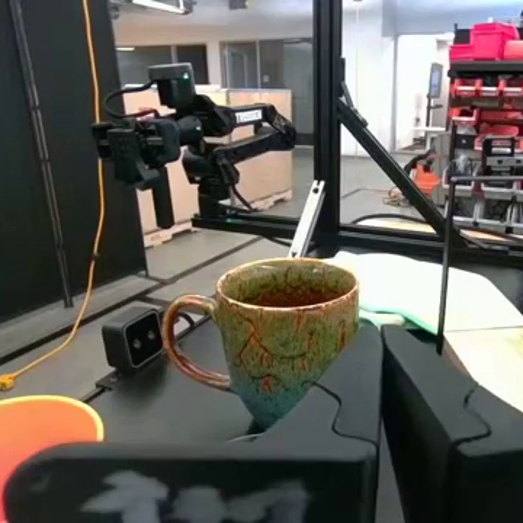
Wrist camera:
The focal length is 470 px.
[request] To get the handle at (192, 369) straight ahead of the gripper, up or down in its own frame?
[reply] down
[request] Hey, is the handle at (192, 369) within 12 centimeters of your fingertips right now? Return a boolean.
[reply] false
